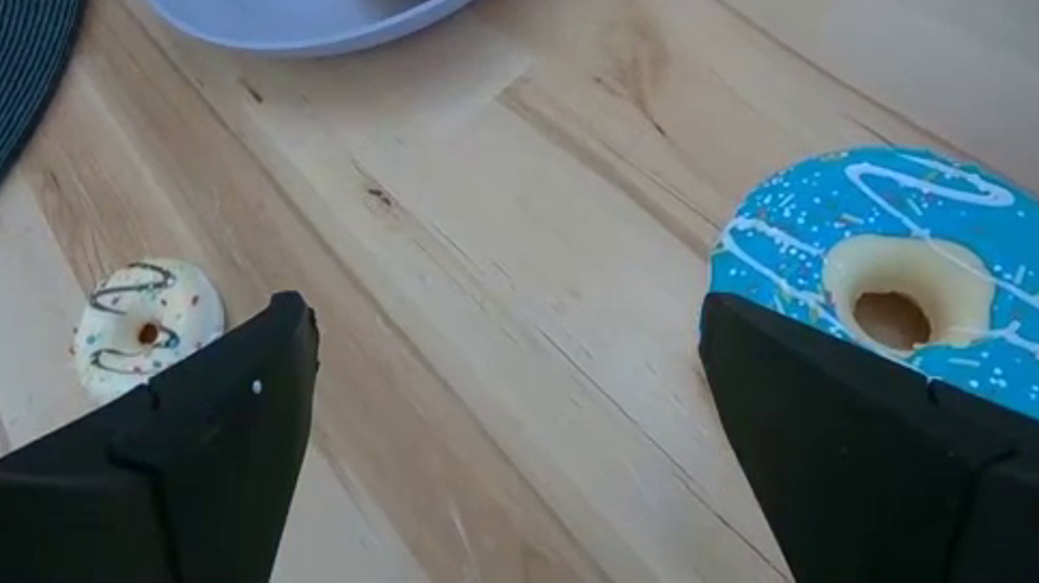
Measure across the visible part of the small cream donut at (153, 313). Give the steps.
Physical span ~ 4.7 cm
Edges: (73, 362), (207, 280)
Span in pixels = sqrt((207 - 73)**2 + (362 - 280)**2) = 157 px
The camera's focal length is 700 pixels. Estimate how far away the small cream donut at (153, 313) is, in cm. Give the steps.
Distance = focal length * physical span / span in pixels = 700 * 4.7 / 157 = 21.0 cm
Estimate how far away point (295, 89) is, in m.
0.27
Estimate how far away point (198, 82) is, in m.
0.28
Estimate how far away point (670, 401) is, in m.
0.18
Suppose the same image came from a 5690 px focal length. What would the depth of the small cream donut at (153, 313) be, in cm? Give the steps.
Distance = focal length * physical span / span in pixels = 5690 * 4.7 / 157 = 170.3 cm
